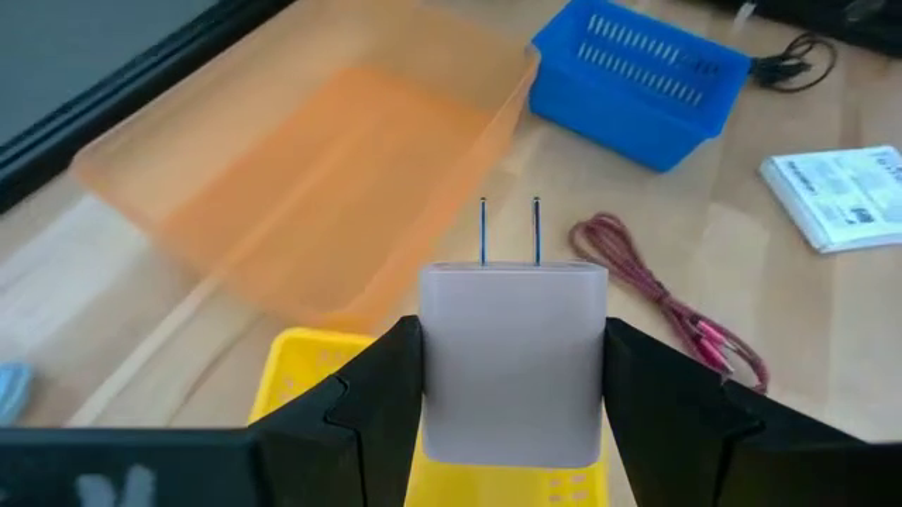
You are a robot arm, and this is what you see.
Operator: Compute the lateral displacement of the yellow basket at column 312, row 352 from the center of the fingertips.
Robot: left by 79 mm
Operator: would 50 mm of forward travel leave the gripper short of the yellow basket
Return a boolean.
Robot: true
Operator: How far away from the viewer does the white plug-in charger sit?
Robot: 100 mm
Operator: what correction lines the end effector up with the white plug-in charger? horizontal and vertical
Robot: right by 2 mm, up by 10 mm
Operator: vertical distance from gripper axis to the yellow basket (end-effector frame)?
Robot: down by 62 mm
